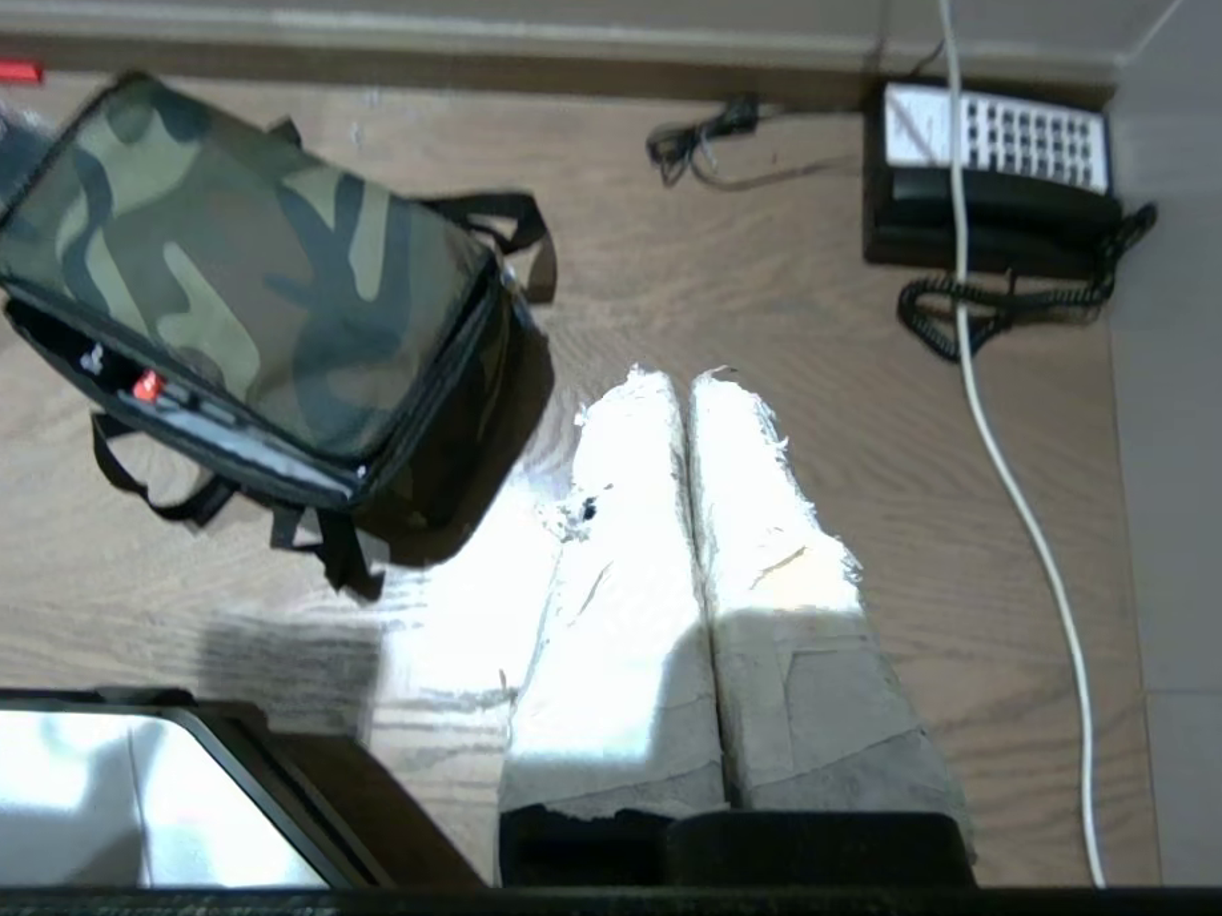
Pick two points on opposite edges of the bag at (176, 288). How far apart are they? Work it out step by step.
True size ≈ 36.5 cm
Edge pixels: (0, 217), (494, 416)
Size in the image = √((494 − 0)² + (416 − 217)²) = 533 px
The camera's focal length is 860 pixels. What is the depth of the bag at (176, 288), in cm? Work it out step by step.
Distance from the camera = focal length × true size ÷ size in the image = 860 × 36.5 ÷ 533 = 58.9 cm
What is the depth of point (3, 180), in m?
0.793
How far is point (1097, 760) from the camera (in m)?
0.670
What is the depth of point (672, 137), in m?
0.800
